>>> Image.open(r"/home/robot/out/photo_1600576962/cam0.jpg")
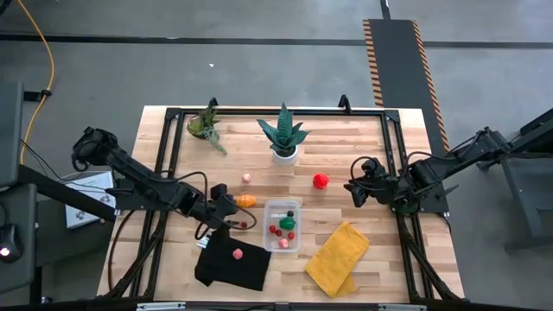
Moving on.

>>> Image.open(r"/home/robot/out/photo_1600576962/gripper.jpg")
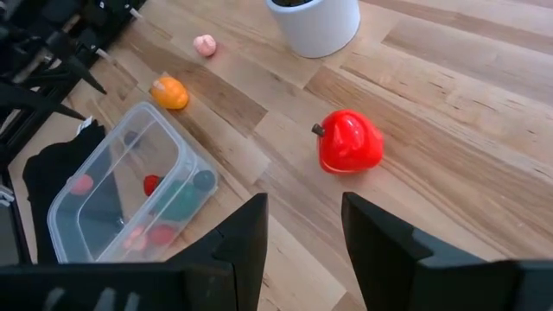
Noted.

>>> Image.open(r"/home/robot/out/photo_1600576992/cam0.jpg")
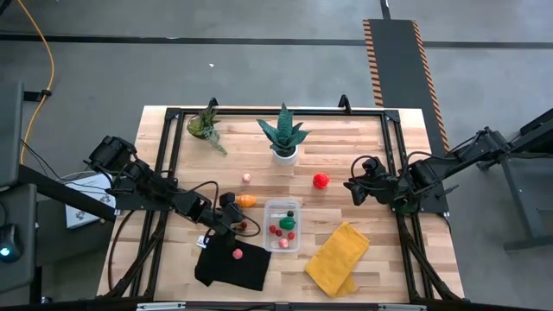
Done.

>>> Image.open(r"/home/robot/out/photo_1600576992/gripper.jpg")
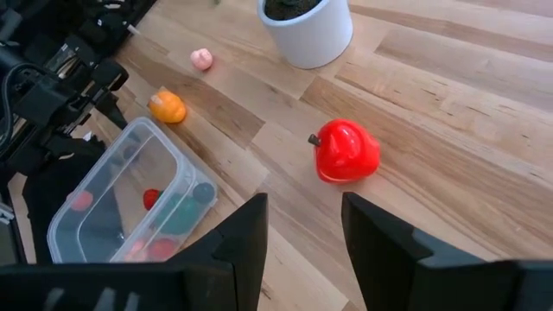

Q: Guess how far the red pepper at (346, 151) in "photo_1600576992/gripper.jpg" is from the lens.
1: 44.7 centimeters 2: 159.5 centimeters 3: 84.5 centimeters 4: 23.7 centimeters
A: 4
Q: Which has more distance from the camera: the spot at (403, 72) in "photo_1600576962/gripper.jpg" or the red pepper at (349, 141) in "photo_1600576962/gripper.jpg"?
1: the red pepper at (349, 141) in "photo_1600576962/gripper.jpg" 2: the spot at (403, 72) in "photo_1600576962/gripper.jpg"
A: 2
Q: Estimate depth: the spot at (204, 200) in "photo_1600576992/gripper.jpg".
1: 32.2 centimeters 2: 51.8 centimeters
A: 1
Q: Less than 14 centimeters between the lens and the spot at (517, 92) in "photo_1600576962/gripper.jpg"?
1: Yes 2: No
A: 2
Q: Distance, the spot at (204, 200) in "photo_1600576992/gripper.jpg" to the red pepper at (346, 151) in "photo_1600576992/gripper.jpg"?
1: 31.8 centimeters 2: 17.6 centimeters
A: 2
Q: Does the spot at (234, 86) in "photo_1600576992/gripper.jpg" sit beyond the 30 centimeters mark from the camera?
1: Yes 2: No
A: 1
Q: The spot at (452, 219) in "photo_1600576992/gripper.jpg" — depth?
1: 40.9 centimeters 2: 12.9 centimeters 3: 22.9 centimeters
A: 3
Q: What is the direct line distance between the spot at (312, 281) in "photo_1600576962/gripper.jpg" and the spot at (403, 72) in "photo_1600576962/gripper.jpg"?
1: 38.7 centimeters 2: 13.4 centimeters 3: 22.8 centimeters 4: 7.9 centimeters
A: 3
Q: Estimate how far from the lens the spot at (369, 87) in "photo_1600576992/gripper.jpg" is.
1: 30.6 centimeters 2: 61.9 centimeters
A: 1
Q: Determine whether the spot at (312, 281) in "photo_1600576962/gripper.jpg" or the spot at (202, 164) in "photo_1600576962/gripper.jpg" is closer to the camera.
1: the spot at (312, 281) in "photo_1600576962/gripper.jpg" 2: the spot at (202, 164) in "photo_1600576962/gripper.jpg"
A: 1
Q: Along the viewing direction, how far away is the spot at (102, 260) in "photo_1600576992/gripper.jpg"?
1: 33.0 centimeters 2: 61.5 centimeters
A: 1
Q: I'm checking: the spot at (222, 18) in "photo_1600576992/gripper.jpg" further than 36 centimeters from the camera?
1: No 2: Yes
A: 2
